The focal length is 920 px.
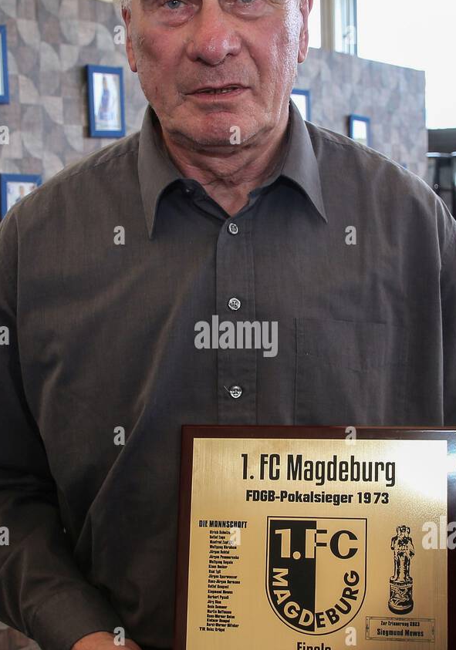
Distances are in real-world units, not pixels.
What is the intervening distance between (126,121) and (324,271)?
2.16 meters

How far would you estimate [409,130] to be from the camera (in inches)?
211

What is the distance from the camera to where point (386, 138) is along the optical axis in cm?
513

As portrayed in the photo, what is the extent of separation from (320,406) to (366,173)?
36 cm

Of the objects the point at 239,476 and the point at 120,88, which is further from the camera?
the point at 120,88

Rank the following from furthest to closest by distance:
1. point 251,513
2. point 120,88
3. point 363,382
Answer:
point 120,88 > point 363,382 > point 251,513

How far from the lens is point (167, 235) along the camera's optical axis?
1.34 metres

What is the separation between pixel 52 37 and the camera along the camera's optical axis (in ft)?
10.00

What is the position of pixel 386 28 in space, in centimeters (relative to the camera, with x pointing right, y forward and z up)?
(132, 781, 247)

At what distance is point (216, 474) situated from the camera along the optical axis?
3.68 feet

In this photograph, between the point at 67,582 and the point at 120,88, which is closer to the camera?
the point at 67,582

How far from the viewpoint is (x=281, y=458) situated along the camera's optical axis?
1119 mm

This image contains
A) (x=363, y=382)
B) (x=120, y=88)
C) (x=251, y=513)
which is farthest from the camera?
(x=120, y=88)

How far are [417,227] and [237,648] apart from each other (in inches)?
25.8

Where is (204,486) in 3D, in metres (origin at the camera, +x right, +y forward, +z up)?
(-0.03, 1.12, -0.20)

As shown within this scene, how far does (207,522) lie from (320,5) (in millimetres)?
7466

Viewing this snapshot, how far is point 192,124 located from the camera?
4.18ft

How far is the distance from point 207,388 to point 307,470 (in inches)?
9.4

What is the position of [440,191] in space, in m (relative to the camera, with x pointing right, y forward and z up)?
(1.71, 7.48, 1.07)

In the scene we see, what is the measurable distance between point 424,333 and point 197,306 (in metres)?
0.34

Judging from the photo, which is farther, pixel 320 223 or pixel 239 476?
pixel 320 223

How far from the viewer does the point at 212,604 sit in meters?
1.11

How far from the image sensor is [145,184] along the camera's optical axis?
134 centimetres
